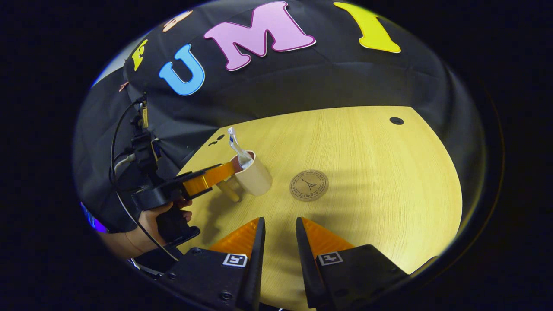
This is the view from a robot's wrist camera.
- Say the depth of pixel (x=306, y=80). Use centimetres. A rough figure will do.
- approximately 43 centimetres
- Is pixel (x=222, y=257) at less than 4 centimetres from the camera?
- no
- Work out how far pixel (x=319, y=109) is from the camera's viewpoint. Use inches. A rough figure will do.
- approximately 21 inches
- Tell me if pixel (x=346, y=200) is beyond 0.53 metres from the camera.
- no
